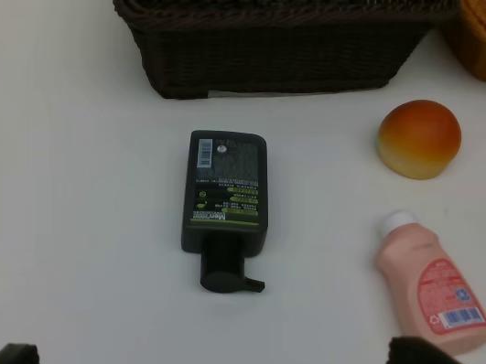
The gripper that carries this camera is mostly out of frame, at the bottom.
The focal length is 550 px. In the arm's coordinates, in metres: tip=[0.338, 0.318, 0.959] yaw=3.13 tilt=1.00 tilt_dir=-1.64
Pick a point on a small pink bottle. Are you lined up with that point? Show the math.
Small pink bottle: at (437, 306)
Going straight down, the gripper lands: below the picture
Gap right in the picture ~ 0.179 m
Gap up in the picture ~ 0.119 m
Picture right, in the arm's axes = (cos(yaw), sin(yaw)) = (cos(3.13), sin(3.13)) = (-1.000, 0.012)
Picture up, in the arm's axes = (-sin(yaw), cos(yaw)) = (-0.012, -1.000)
Move = gap right * picture right + gap up * picture up = 0.179 * (-1.000, 0.012) + 0.119 * (-0.012, -1.000) = (-0.180, -0.117) m
Goal = tip + move = (0.338, 0.318) + (-0.180, -0.117) = (0.158, 0.201) m
Length of the move = sqrt((-0.180)**2 + (-0.117)**2) = 0.215 m
Lined up (within 0.02 m)? 0.215 >= 0.02, so no
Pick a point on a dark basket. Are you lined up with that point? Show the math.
Dark basket: at (202, 46)
Going straight down, the gripper lands: below the picture
Gap right in the picture ~ 0.020 m
Gap up in the picture ~ 0.342 m
Picture right, in the arm's axes = (cos(yaw), sin(yaw)) = (cos(3.13), sin(3.13)) = (-1.000, 0.012)
Picture up, in the arm's axes = (-sin(yaw), cos(yaw)) = (-0.012, -1.000)
Move = gap right * picture right + gap up * picture up = 0.020 * (-1.000, 0.012) + 0.342 * (-0.012, -1.000) = (-0.024, -0.342) m
Goal = tip + move = (0.338, 0.318) + (-0.024, -0.342) = (0.314, -0.024) m
Length of the move = sqrt((-0.024)**2 + (-0.342)**2) = 0.343 m
Lined up (within 0.02 m)? 0.343 >= 0.02, so no
